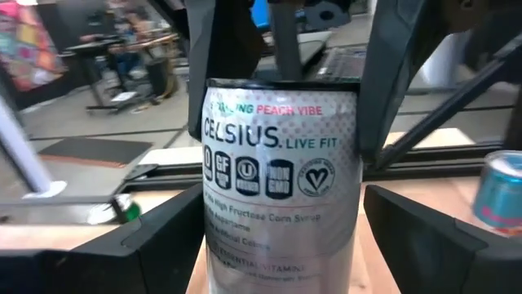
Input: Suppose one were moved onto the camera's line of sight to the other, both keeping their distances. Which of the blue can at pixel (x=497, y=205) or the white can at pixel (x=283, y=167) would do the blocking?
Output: The white can
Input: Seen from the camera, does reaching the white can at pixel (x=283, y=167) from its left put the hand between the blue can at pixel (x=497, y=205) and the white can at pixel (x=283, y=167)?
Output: No
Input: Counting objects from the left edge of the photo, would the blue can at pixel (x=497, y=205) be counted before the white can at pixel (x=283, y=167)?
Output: No
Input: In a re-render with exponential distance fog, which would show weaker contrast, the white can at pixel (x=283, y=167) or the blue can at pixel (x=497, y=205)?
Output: The blue can
